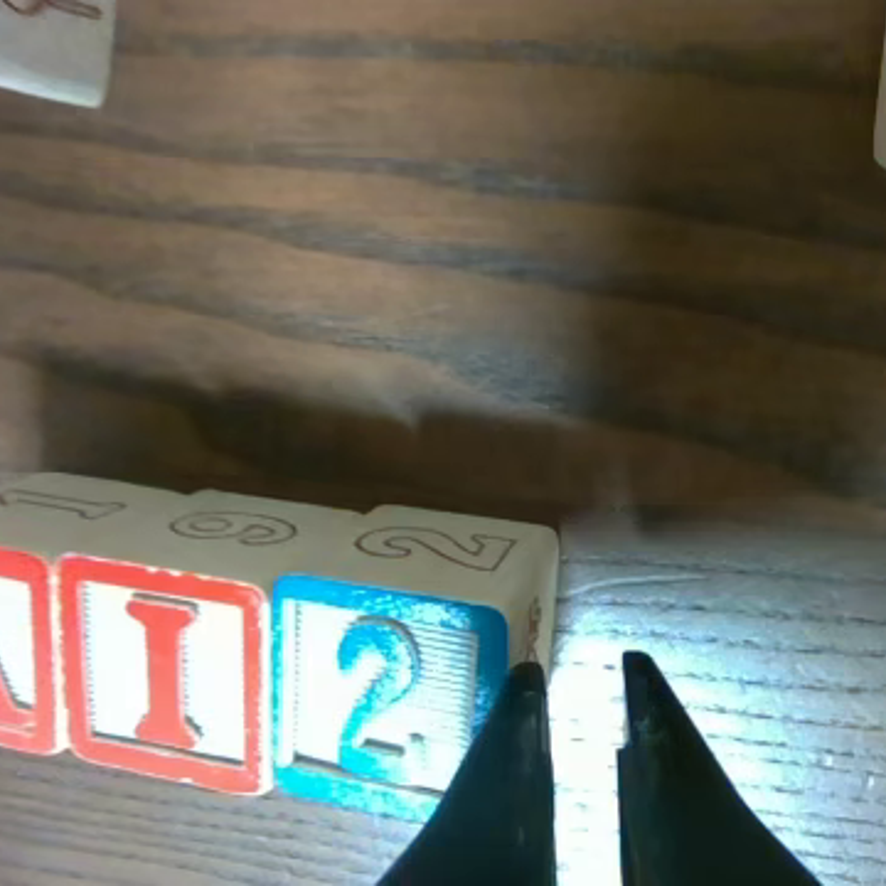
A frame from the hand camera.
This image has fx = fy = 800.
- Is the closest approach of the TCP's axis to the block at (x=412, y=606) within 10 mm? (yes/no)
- no
